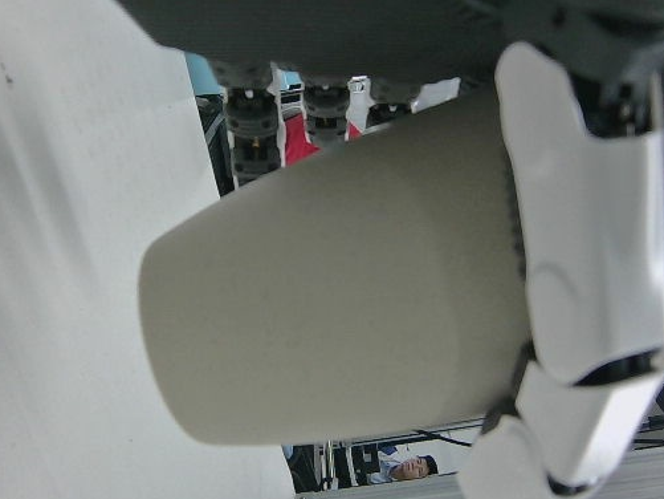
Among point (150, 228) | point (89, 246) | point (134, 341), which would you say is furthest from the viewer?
point (150, 228)

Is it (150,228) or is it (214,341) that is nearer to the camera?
(214,341)

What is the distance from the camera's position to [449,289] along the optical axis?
0.333ft

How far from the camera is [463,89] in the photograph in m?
0.118

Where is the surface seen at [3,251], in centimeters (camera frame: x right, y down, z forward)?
(-12.5, 0.1, 23.2)

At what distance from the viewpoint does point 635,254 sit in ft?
0.247

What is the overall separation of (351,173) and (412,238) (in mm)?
18

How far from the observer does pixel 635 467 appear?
0.719 m

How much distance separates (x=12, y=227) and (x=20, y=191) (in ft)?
0.057

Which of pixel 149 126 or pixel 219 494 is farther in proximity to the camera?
pixel 219 494

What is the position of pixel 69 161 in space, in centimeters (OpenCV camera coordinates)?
(-12.8, -4.3, 29.6)

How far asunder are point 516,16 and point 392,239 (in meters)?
0.042

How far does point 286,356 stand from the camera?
0.111 meters

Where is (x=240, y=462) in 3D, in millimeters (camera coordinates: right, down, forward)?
(-79, 183, 532)

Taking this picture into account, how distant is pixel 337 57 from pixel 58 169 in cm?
23.0

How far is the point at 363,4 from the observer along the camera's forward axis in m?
0.080

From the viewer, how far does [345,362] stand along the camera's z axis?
10.8 centimetres

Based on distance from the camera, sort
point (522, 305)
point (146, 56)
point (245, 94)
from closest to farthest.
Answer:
1. point (522, 305)
2. point (245, 94)
3. point (146, 56)

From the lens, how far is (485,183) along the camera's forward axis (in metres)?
0.102

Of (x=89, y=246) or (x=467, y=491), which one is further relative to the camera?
(x=89, y=246)

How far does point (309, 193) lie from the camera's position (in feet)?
0.373

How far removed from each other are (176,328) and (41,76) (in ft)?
0.699

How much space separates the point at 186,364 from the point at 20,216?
0.540 ft
